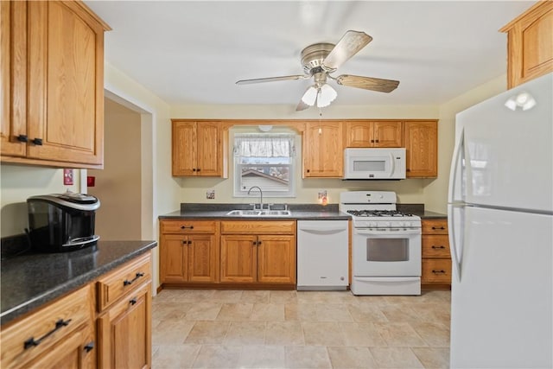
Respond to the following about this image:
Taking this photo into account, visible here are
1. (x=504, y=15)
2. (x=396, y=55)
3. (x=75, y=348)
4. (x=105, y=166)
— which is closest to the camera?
(x=75, y=348)

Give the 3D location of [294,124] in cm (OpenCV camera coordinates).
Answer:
(23, -80, 349)

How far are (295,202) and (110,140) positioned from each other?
8.61 feet

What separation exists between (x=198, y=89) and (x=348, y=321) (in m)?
2.79

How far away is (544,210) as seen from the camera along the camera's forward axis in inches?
36.7

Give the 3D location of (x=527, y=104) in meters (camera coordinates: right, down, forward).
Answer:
(0.95, -0.30, 1.00)

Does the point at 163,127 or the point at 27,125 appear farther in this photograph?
the point at 163,127

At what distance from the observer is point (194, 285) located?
3174 mm

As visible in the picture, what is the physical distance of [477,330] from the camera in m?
1.25

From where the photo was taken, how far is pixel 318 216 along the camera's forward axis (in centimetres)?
314

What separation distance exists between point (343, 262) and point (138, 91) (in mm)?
2907

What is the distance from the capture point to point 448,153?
10.6 feet

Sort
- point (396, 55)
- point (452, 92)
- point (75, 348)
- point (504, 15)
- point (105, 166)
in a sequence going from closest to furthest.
point (75, 348) → point (504, 15) → point (396, 55) → point (452, 92) → point (105, 166)

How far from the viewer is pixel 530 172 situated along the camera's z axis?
98cm

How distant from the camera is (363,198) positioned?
3.59m

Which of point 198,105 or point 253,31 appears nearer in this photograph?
point 253,31

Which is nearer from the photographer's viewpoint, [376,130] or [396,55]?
[396,55]

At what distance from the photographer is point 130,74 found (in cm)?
248

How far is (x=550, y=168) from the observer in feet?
3.00

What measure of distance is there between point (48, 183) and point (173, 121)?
202 centimetres

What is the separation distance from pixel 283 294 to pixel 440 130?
9.40 feet

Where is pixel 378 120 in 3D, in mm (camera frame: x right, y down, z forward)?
(1329, -837, 3457)

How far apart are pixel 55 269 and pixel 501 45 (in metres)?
3.06
